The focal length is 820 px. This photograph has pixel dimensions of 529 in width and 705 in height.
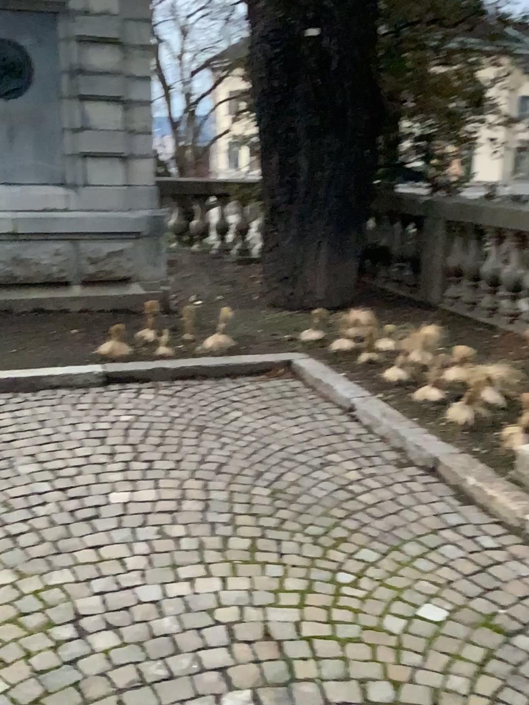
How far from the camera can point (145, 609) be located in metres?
2.64

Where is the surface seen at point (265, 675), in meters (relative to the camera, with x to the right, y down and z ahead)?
(0.00, 0.92, 2.35)

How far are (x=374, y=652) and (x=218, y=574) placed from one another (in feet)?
2.12

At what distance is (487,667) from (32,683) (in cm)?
130

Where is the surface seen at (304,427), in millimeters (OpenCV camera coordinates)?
(212, 395, 4344)

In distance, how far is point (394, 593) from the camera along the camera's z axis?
9.19 feet

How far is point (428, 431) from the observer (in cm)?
417

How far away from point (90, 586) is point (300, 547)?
0.79 m

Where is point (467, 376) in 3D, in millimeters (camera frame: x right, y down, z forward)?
(1104, 132, 4444)

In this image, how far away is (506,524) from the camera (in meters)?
3.29

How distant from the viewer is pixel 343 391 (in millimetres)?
4739

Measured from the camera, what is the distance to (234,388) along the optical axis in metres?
4.95

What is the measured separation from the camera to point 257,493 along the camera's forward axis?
140 inches

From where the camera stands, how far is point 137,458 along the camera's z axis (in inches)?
152

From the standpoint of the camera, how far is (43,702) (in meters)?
2.20
